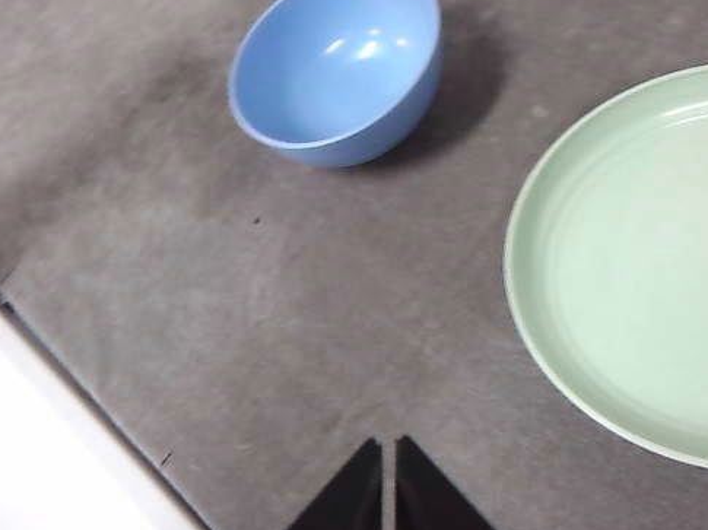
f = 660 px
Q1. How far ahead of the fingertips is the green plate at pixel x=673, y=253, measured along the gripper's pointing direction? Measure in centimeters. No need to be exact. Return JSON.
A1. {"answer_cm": 20}

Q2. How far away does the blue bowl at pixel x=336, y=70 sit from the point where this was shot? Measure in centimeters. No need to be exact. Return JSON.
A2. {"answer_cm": 45}

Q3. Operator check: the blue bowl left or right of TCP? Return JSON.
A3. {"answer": "left"}

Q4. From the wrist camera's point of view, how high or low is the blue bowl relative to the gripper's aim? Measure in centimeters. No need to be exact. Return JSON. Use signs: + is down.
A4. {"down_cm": -6}

